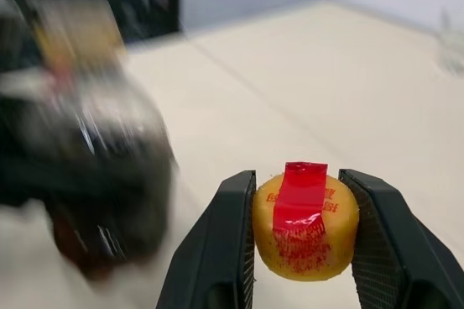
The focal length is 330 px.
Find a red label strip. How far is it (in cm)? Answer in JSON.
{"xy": [299, 230], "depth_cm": 7.5}
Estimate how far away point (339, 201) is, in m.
0.080
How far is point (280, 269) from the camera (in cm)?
8.2
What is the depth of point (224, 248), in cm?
6.4
